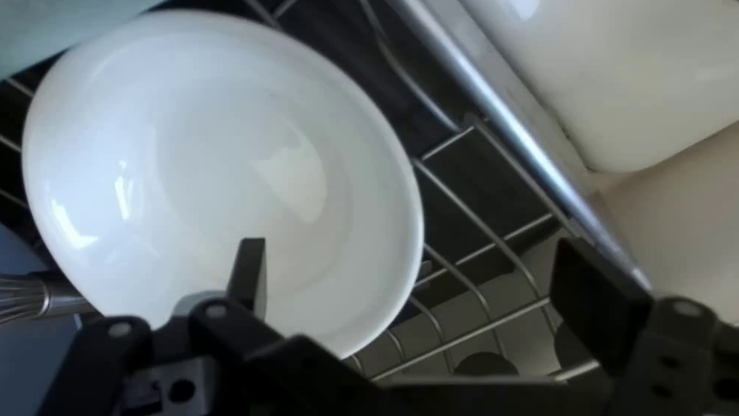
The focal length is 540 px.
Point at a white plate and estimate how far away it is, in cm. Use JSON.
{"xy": [217, 144], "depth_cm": 21.1}
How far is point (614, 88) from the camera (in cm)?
26.7
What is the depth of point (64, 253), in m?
0.203
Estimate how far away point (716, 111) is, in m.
0.277
